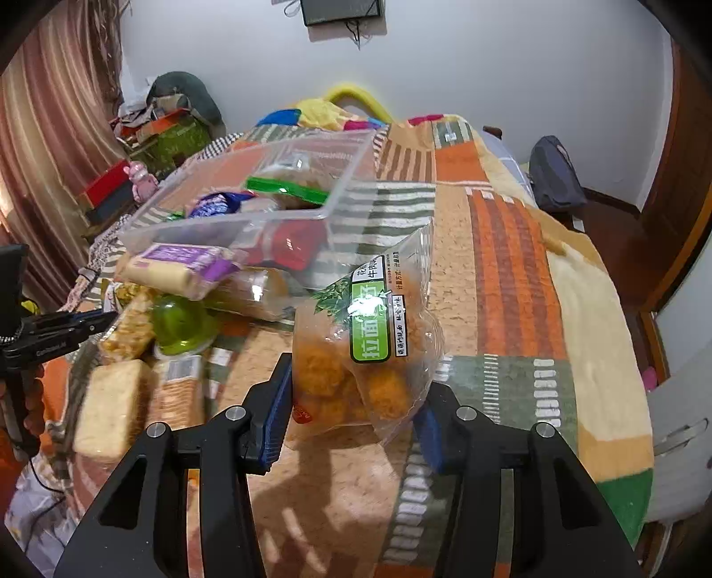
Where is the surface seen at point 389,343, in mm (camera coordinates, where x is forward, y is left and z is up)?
(84, -13, -15)

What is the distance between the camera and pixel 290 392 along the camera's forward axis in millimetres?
95

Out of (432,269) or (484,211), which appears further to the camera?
(484,211)

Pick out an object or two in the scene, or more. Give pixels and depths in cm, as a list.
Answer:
- bed [512, 267]: 18.5 cm
- noodle bag [370, 351]: 8.4 cm

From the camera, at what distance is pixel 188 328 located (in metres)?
0.165

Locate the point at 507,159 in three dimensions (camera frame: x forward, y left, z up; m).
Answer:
(0.479, -0.350, 0.298)

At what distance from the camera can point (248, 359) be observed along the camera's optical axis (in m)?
0.173

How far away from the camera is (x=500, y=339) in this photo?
153 millimetres

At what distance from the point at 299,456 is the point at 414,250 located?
0.116 meters

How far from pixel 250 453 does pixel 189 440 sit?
0.068 feet

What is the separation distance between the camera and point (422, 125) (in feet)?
1.858

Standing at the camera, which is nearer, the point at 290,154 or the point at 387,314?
the point at 387,314

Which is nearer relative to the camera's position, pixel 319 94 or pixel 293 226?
pixel 293 226

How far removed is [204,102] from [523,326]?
6.405ft

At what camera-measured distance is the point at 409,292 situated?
0.312 feet

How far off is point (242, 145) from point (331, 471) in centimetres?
76.9

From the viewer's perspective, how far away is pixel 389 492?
0.105 m

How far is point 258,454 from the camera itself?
0.062 meters
